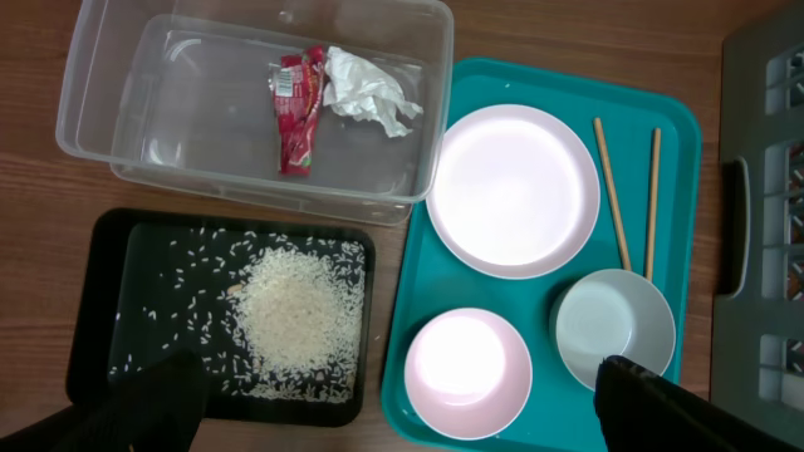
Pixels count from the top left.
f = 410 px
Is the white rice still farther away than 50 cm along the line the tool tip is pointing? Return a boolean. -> false
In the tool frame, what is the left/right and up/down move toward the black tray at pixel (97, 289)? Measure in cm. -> The in-plane displacement from the gripper axis to the black tray at pixel (97, 289) amounts to 29.7 cm left and 15.5 cm down.
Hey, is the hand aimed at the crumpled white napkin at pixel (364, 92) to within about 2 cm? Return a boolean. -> false
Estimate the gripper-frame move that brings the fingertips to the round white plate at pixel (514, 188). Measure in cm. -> The hand-frame displacement from the fingertips to the round white plate at pixel (514, 188) is 12.1 cm right, 8.7 cm down and 35.0 cm forward.
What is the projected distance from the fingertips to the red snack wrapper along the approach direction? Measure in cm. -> That'd be 36.2 cm.
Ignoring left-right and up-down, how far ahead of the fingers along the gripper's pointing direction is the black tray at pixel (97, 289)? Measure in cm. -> 25.4 cm more.
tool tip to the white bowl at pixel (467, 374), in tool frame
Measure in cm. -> 6.5 cm right, 24.3 cm down and 23.4 cm forward to reach the white bowl at pixel (467, 374).
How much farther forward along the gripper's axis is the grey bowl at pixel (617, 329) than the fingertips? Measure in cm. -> Something like 27.2 cm.
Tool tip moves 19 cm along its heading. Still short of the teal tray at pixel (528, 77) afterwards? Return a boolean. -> true
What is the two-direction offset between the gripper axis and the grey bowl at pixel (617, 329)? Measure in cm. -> Aligning the claw with the grey bowl at pixel (617, 329) in the gripper frame takes 22.9 cm right and 21.8 cm down.
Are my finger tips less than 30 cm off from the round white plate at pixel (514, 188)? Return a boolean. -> false
